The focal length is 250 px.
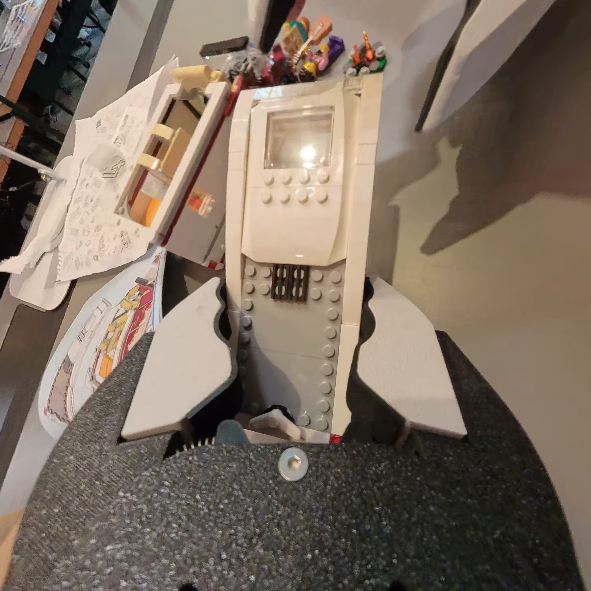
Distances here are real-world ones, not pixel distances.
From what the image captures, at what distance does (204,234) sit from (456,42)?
162 millimetres

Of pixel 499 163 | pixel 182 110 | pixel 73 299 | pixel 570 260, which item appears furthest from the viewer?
pixel 73 299

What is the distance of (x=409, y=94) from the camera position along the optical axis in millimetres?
178

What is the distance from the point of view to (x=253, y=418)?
0.114 metres

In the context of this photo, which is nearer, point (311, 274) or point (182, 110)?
point (311, 274)

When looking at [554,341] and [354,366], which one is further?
[554,341]

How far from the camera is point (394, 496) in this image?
45 mm

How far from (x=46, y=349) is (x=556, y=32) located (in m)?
0.525

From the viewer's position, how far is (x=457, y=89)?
3.12 inches

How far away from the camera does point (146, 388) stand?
6.8cm

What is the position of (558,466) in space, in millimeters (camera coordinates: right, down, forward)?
(117, 76, 110)

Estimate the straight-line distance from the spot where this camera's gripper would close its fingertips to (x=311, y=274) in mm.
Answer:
36

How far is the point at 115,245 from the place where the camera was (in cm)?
26.1

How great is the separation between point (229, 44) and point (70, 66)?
9.010 feet

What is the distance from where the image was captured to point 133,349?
8.1cm

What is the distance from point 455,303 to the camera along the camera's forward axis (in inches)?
5.50

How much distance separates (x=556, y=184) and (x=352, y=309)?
0.445 feet

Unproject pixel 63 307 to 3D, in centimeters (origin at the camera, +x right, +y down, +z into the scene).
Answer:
(-28.3, 1.5, 30.3)

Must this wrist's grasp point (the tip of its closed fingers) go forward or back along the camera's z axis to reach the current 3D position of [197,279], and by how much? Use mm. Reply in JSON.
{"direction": "forward", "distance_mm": 80}

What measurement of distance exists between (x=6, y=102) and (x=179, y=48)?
1.317 meters

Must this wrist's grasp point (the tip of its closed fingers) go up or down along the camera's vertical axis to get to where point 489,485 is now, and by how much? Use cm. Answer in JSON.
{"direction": "down", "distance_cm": 4.8}

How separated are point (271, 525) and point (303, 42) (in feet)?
1.061

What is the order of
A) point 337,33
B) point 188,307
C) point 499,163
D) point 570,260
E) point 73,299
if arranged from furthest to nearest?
point 73,299 → point 337,33 → point 499,163 → point 570,260 → point 188,307

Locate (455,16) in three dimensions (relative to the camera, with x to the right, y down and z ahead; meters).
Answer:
(0.113, -0.199, 0.176)

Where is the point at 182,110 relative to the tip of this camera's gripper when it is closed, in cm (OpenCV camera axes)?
(-8.8, -13.5, 5.0)

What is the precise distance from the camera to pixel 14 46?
1.156m
